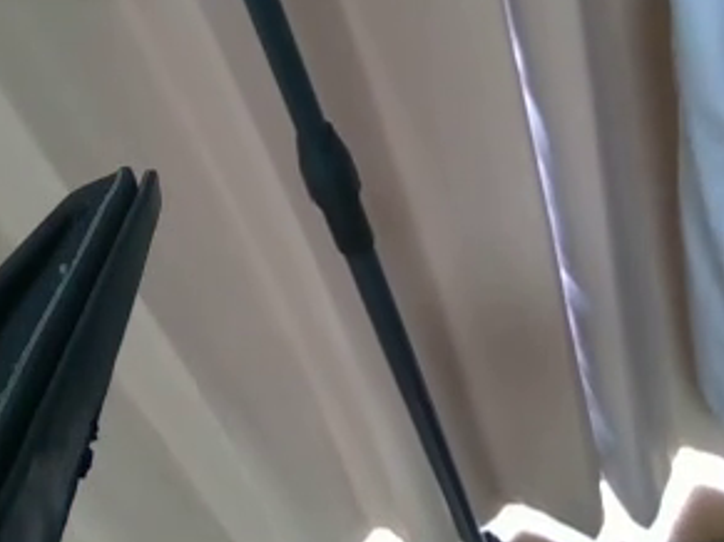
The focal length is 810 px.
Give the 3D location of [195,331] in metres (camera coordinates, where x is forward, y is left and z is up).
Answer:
(0.881, 0.181, -0.064)

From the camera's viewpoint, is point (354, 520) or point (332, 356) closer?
point (332, 356)

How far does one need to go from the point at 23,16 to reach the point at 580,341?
64.7 cm

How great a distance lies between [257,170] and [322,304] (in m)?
0.190

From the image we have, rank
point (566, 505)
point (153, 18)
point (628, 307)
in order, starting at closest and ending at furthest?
point (153, 18) < point (628, 307) < point (566, 505)

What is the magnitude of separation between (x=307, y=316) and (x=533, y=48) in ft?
1.302

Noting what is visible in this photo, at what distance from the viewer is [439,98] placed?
709 millimetres

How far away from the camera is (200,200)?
2.545 feet

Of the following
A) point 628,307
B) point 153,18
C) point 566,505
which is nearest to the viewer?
point 153,18

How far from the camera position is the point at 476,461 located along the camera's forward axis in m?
1.131

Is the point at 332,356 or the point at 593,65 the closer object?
the point at 593,65

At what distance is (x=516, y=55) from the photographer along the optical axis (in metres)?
0.651

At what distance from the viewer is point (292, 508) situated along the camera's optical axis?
45.75 inches

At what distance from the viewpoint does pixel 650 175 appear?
770 millimetres

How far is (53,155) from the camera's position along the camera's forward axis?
2.294 ft

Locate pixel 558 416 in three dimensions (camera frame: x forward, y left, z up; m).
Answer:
(1.020, -0.244, -0.181)

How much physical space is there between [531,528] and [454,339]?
1.415 feet

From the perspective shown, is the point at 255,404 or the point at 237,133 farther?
the point at 255,404

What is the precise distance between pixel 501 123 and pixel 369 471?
0.601 meters

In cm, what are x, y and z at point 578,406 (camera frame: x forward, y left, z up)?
(99.8, -26.4, -16.6)

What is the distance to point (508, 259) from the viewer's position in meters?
0.835

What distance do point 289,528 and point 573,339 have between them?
0.533 m

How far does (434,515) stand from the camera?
3.884 ft
